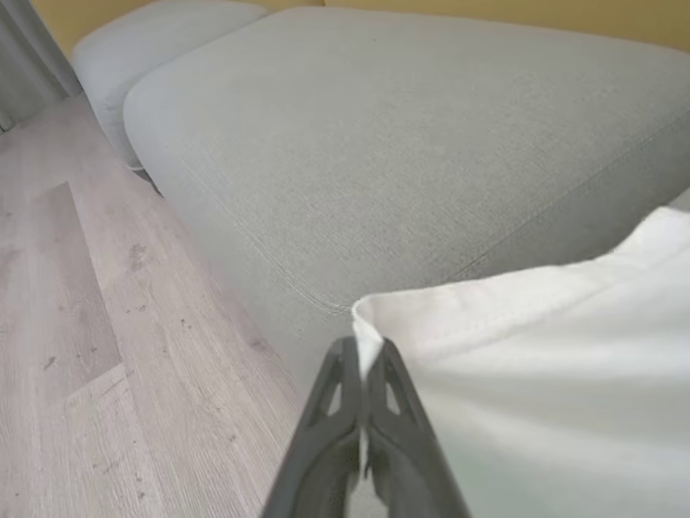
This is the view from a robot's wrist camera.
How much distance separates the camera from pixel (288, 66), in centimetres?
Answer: 81.4
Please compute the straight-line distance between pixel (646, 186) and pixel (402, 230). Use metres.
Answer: 0.242
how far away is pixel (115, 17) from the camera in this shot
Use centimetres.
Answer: 213.6
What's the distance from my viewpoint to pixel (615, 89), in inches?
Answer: 19.9
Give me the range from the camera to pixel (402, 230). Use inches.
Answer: 17.1
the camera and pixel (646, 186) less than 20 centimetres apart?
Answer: No.
